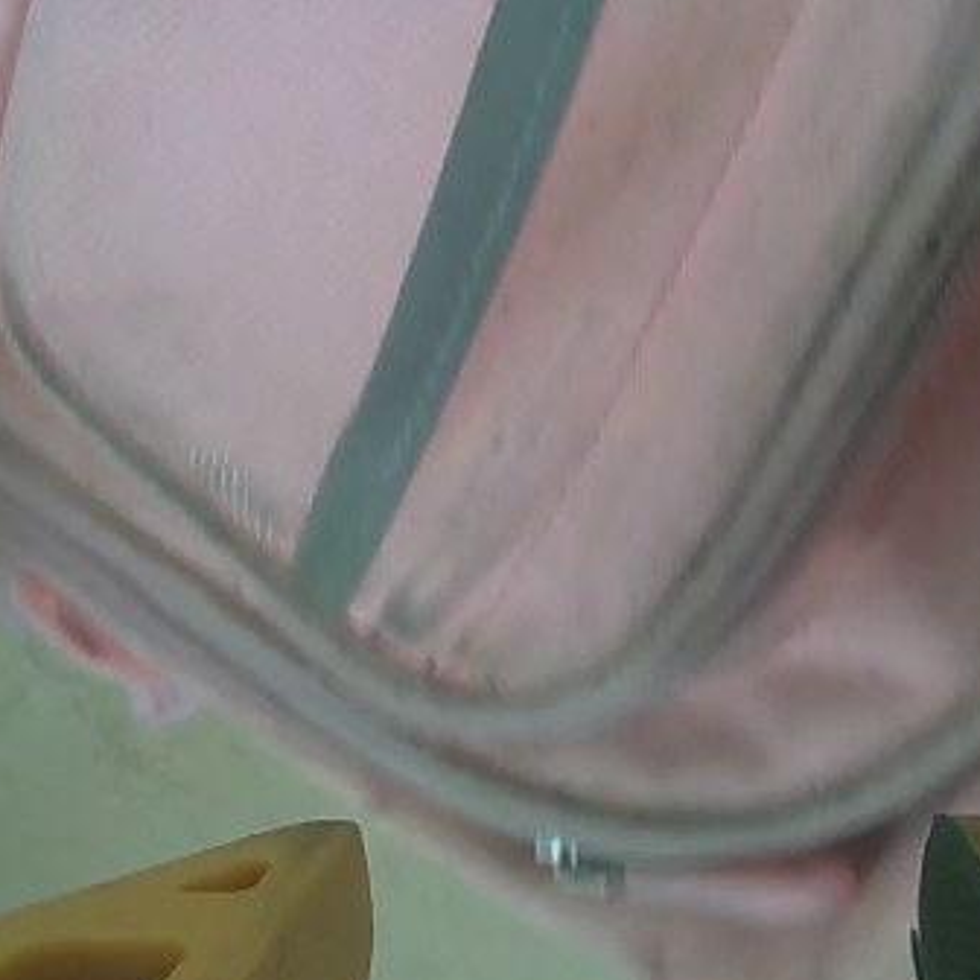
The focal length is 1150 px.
what's the in-plane offset to the bag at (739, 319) from the tool tip's line
Reply in plain English.

You'd go 0.008 m right and 0.034 m up.

From the tips of the fingers, how far forward along the approach axis is the bag? Reply in plain English.

0.037 m more.

